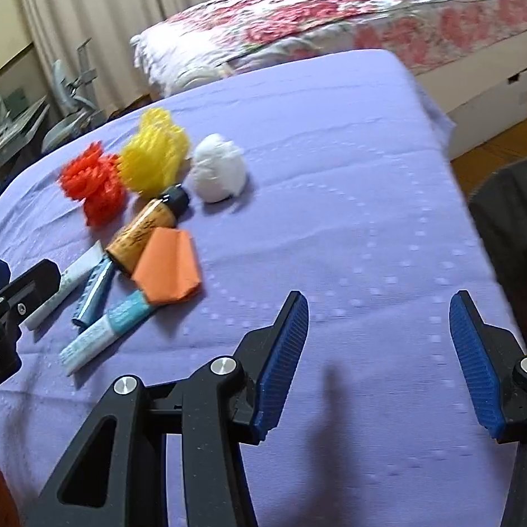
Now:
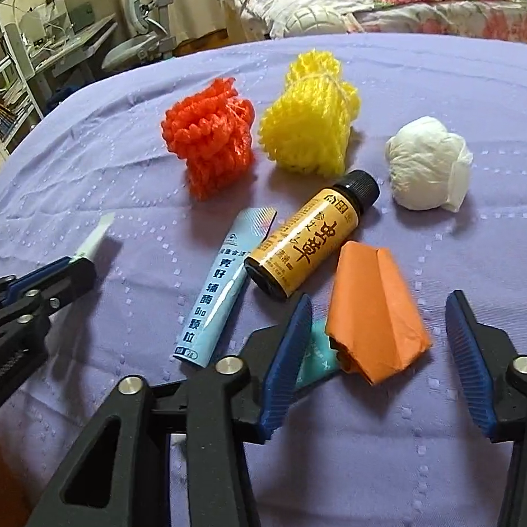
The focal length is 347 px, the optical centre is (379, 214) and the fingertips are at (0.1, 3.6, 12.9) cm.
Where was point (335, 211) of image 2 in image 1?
[155, 212]
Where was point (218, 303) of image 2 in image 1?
[96, 286]
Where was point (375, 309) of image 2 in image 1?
[164, 263]
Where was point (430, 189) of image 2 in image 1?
[214, 183]
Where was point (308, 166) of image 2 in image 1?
[151, 190]
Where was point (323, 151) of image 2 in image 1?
[155, 177]
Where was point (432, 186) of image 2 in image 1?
[214, 181]
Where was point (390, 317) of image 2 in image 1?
[177, 271]
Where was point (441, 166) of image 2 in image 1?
[216, 165]
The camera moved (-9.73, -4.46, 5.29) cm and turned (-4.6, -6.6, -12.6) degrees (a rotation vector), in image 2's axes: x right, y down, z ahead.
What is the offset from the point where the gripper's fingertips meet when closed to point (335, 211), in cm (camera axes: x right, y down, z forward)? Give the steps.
Same point in image 1: (155, 212)
Lens distortion: too large to triangulate
Estimated depth: about 14.7 cm
Right of the camera = (x - centre x) * depth / focal length = (335 - 379) * 14.7 / 347 = -1.9 cm
Down from the camera = (y - centre y) * depth / focal length = (211 - 214) * 14.7 / 347 = -0.1 cm
Offset = (right, down, depth) - fingertips = (-1.9, -0.1, 14.7) - (0.1, 3.6, 12.9) = (-2.0, -3.7, 1.8) cm
Between the fingers? no
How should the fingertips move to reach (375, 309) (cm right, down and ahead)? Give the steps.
Same point in image 1: (164, 263)
Lens distortion: too large to triangulate
Estimated depth: about 11.9 cm
Right of the camera: about -0.2 cm
Down from the camera: about 3.4 cm
Offset = (right, down, depth) - fingertips = (-0.2, 3.4, 11.9) - (0.1, 3.6, 12.9) = (-0.3, -0.2, -1.0) cm
Between the fingers? yes
